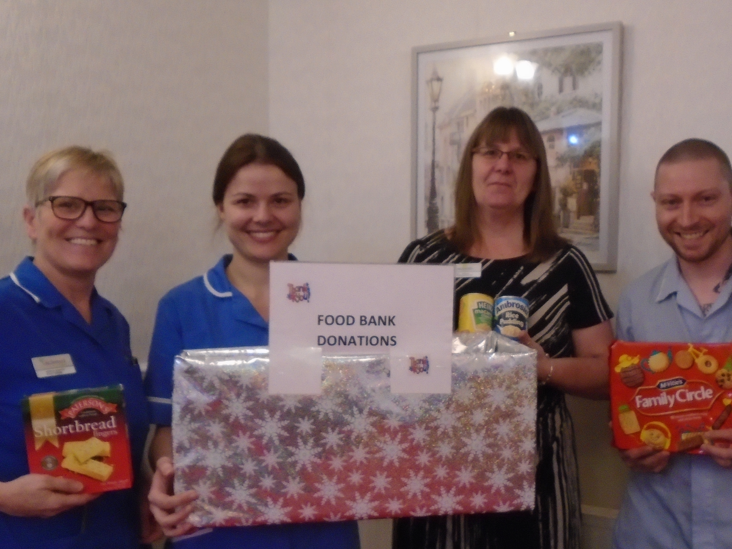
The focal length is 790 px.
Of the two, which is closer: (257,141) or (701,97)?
(257,141)

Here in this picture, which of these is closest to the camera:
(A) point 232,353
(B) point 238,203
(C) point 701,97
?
(A) point 232,353

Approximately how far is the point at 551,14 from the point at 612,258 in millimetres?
775

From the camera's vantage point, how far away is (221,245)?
2.85 m

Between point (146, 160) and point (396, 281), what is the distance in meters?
1.60

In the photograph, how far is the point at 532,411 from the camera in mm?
1251

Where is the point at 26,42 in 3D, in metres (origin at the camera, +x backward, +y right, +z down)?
(-2.29, -0.94, -0.64)

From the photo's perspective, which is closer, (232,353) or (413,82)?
(232,353)

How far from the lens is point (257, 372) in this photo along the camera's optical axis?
48.2 inches

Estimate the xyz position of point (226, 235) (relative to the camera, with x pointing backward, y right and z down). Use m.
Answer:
(-2.44, -0.42, -0.12)

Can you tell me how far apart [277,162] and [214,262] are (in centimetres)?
146

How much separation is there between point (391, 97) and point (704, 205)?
4.45ft

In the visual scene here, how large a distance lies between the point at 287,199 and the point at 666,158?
0.84 metres

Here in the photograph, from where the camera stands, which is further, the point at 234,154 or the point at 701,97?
the point at 701,97

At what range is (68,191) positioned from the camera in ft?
4.70

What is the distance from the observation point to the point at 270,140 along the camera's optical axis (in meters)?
1.51

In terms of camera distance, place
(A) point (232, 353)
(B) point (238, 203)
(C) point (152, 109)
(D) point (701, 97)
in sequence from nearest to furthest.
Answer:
(A) point (232, 353) < (B) point (238, 203) < (D) point (701, 97) < (C) point (152, 109)

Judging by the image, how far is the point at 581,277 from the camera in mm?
1740

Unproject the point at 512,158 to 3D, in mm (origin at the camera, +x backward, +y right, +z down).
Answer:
(-1775, 332, -262)

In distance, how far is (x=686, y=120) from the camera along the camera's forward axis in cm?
216

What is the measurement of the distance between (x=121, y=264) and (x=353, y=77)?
103cm

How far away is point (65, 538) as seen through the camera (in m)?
1.35

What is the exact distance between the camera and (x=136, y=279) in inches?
101
